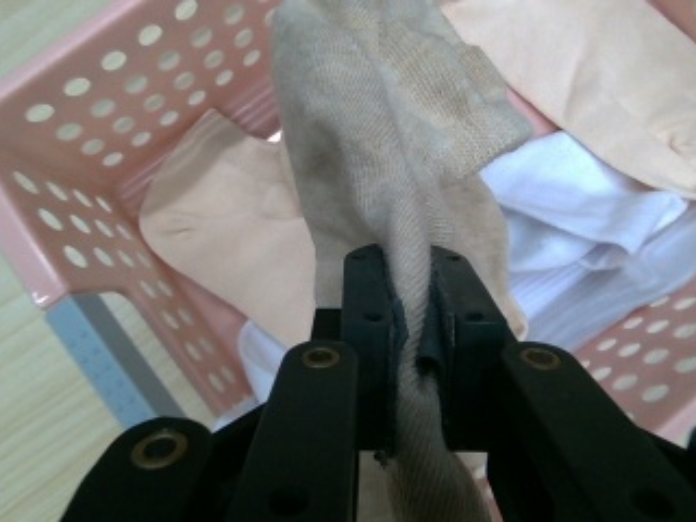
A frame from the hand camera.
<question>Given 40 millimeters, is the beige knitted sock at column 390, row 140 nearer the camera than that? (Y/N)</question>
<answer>N.</answer>
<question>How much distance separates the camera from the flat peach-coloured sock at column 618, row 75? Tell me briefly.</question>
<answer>About 224 millimeters from the camera.</answer>
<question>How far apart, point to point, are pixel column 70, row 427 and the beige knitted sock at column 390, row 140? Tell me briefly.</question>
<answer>roughly 208 millimeters</answer>
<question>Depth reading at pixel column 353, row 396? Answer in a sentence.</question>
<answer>That's 64 millimeters.</answer>
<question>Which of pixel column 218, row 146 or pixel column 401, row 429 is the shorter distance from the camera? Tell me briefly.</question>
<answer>Looks like pixel column 401, row 429.</answer>
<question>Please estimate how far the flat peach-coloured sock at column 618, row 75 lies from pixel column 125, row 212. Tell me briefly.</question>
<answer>Estimated: 244 millimeters.</answer>
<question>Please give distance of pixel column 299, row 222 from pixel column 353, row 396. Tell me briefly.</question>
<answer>Around 158 millimeters, point to point.</answer>
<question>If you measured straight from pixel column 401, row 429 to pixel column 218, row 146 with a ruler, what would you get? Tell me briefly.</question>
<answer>Just about 172 millimeters.</answer>
